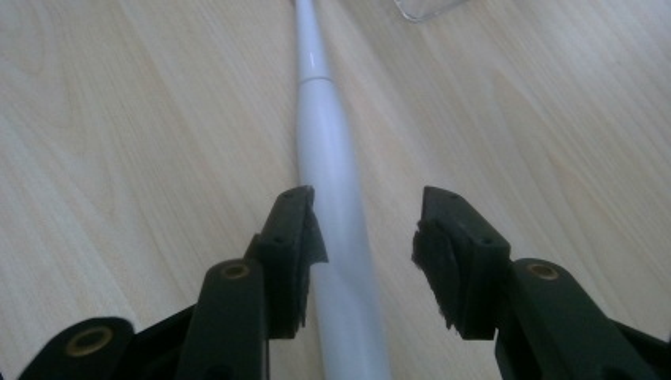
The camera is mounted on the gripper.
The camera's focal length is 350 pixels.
Query: Measure the white handle seen at 328,159 to pixel 149,178, straight line. Use a full sentence.
Result: The direct distance between the white handle seen at 328,159 and pixel 149,178 works out to 8.3 cm.
Query: distance camera pixel 102,72
Use a full sentence.
Result: In this image, the depth of pixel 102,72 is roughly 16.1 cm.
Query: What is the distance between the camera and pixel 154,64? Tell me briefly.
Result: In camera coordinates, pixel 154,64 has a depth of 16.4 cm.
